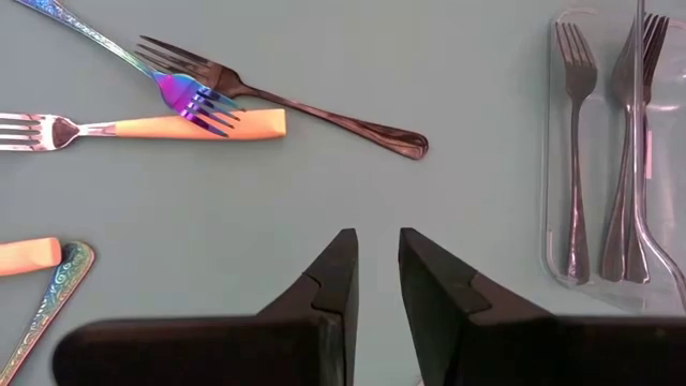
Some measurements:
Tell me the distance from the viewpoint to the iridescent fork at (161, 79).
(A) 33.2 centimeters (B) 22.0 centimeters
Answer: (B) 22.0 centimeters
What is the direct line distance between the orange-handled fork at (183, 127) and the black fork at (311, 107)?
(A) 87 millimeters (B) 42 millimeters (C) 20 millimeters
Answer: (A) 87 millimeters
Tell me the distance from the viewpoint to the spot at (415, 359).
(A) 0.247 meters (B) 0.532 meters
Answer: (A) 0.247 meters
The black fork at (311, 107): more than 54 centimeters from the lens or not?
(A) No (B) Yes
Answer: (A) No
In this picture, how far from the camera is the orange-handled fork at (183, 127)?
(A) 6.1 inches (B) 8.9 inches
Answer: (B) 8.9 inches
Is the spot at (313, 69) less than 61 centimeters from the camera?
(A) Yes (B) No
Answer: (A) Yes
